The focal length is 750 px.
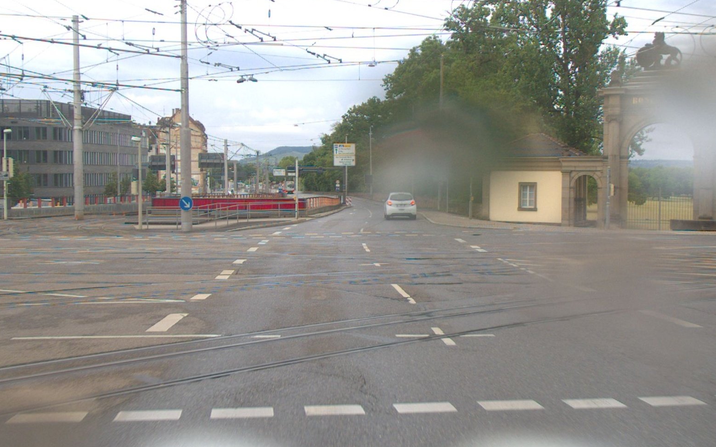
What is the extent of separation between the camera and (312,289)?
1277 centimetres

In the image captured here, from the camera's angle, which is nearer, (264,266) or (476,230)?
(264,266)

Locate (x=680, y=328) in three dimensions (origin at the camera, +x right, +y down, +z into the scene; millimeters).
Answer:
(4042, 1257, 9326)

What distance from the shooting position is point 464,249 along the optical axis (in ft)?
71.8

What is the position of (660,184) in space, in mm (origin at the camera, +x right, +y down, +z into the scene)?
(18110, -2223, 44335)

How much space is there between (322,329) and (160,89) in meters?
24.8

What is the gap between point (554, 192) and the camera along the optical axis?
157ft

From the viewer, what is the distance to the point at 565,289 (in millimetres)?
13372

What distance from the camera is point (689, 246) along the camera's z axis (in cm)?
2397

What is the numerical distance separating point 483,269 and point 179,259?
770 cm

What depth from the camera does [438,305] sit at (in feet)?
36.3

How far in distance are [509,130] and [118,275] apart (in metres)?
43.6

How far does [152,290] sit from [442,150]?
4440 cm

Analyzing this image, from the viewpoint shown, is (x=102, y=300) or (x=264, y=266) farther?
(x=264, y=266)

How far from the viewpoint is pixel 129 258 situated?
733 inches

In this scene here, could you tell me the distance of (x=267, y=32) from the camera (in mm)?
19318

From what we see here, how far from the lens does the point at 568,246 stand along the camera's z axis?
2306 centimetres

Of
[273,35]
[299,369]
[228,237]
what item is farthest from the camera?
[228,237]

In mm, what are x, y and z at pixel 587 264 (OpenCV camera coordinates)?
(5559, 947, 17984)

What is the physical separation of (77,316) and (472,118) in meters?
47.2

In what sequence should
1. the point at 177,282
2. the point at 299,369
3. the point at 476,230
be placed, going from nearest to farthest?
the point at 299,369 < the point at 177,282 < the point at 476,230

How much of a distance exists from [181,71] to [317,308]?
2359 cm

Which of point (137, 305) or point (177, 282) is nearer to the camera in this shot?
point (137, 305)
